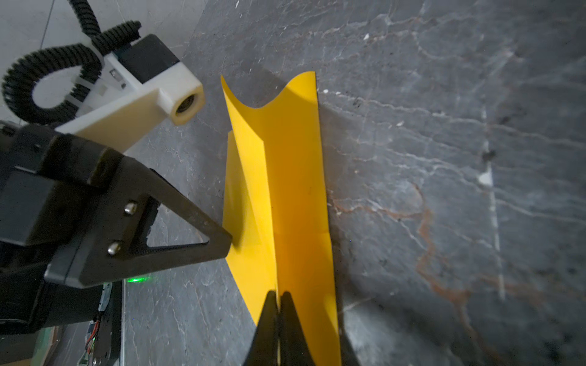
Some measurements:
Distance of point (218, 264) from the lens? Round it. roughly 6 in
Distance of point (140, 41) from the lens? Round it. roughly 5 in
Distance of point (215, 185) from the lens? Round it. roughly 8 in
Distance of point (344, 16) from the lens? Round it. roughly 5 in
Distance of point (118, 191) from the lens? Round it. roughly 4 in
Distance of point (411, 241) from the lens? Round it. roughly 3 in
